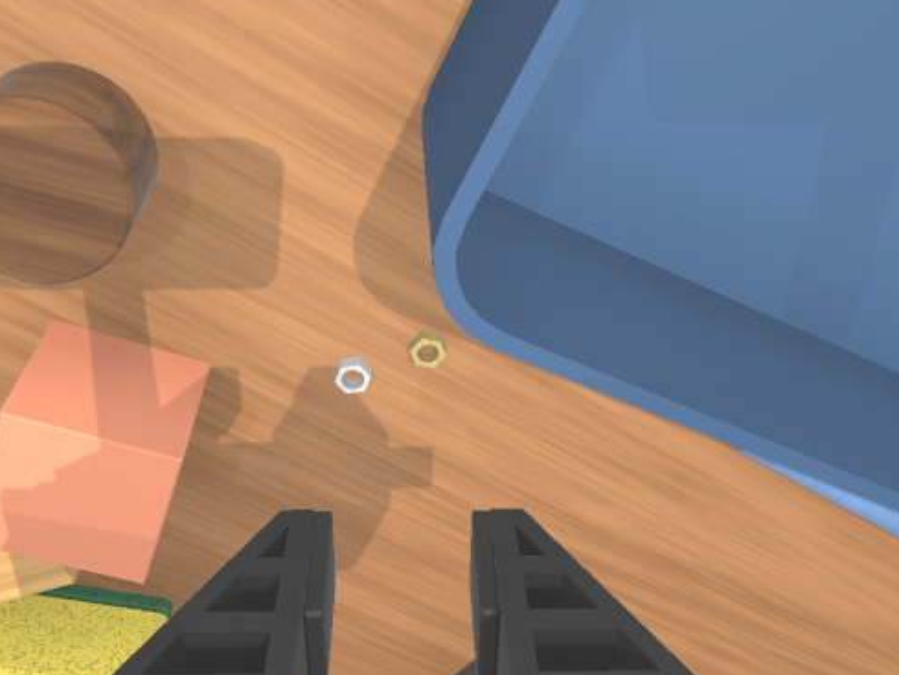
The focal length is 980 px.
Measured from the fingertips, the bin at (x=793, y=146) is 18 centimeters away.
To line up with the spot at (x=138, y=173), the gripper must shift left.
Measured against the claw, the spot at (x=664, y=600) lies right.
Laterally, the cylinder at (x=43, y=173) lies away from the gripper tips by 9 centimeters left.
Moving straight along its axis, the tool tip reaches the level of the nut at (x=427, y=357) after 15 centimeters.
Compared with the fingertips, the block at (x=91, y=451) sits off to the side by 8 centimeters left.
